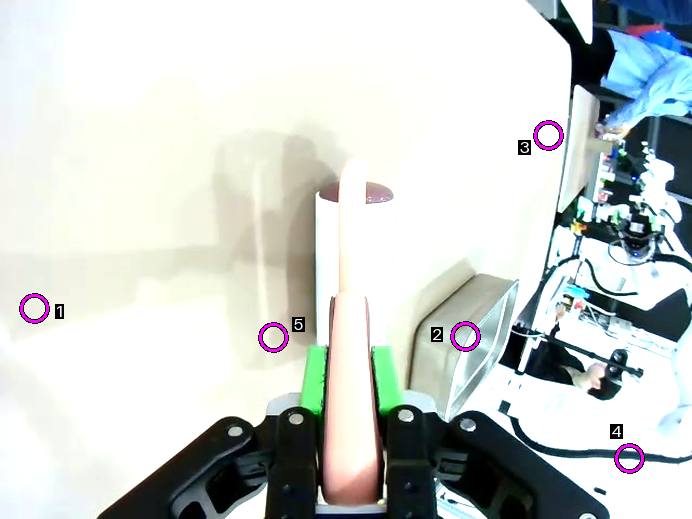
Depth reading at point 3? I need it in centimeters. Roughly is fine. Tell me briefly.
Roughly 61 cm.
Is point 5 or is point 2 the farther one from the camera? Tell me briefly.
Point 2.
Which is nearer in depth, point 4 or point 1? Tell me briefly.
Point 1, by the look of it.
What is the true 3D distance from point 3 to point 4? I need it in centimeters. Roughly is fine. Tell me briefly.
Best guess: 70 cm.
